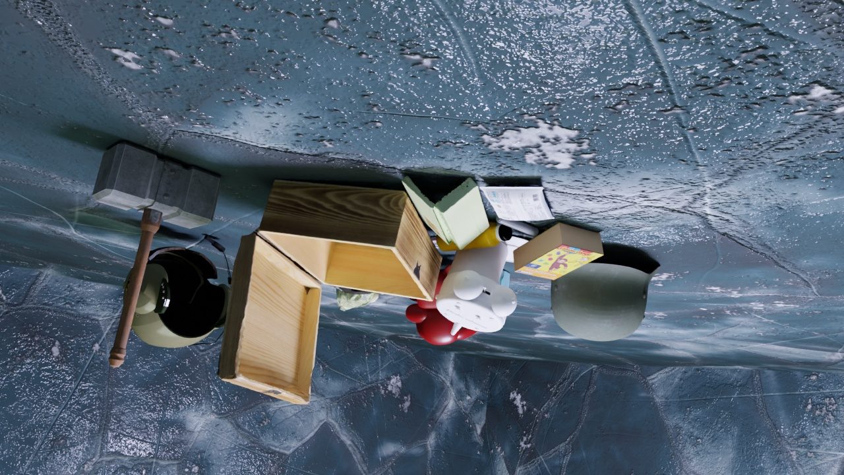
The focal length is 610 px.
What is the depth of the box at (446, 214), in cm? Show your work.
Edge pixels: (403, 178), (487, 228)
Actual size ≈ 15.1 cm
Size in pixels = √((487 - 403)² + (228 - 178)²) = 98 px
Distance = focal length · actual size / size in pixels = 610 · 15.1 / 98 = 94.0 cm
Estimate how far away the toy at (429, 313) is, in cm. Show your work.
Edge pixels: (439, 271), (466, 338)
Actual size ≈ 16.2 cm
Size in pixels = √((466 - 439)² + (338 - 271)²) = 72 px
Distance = focal length · actual size / size in pixels = 610 · 16.2 / 72 = 137.2 cm
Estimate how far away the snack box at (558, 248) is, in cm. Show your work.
Edge pixels: (516, 272), (595, 232)
Actual size ≈ 15.2 cm
Size in pixels = √((595 - 516)² + (272 - 232)²) = 89 px
Distance = focal length · actual size / size in pixels = 610 · 15.2 / 89 = 104.2 cm
